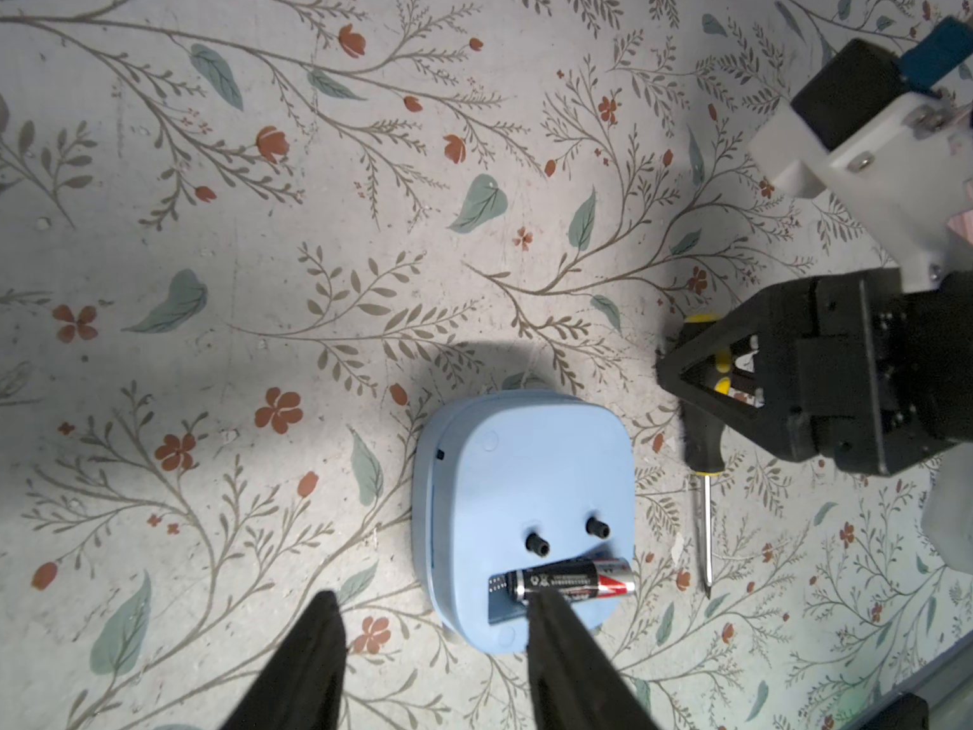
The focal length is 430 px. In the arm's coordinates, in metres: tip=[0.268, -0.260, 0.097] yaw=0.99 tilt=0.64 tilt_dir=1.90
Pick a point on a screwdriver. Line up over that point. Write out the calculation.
Screwdriver: at (705, 516)
Where the gripper would land: (345, 509)
Offset right in the image ~ 0.210 m
Offset up in the image ~ -0.028 m
Image right, in the arm's axes = (cos(yaw), sin(yaw)) = (cos(0.99), sin(0.99)) = (0.549, 0.836)
Image up, in the arm's axes = (-sin(yaw), cos(yaw)) = (-0.836, 0.549)
Move = offset right * image right + offset up * image up = 0.210 * (0.549, 0.836) + (-0.028) * (-0.836, 0.549) = (0.139, 0.160) m
New position = tip + move = (0.268, -0.260) + (0.139, 0.160) = (0.407, -0.100) m
Distance to move = sqrt(0.139**2 + 0.160**2) = 0.212 m
Lined up before moving (within 0.02 m)? 0.212 >= 0.02, so no
